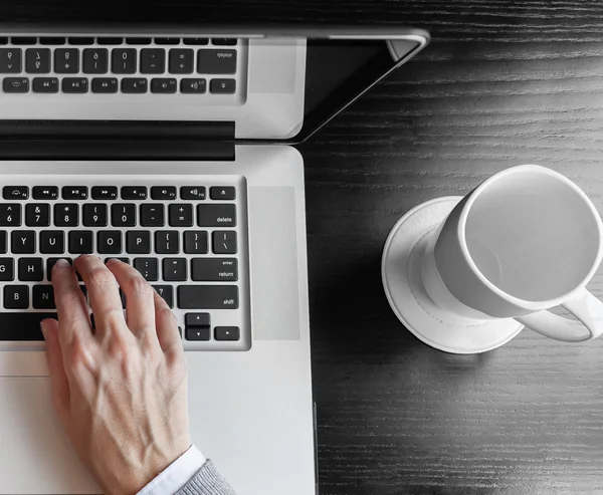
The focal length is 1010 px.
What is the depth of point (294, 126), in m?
0.70
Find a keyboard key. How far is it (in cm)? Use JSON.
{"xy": [207, 297], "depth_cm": 68.4}
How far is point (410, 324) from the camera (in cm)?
70.1
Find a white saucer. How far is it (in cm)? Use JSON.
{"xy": [417, 296], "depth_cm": 69.9}
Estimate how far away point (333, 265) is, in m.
0.72
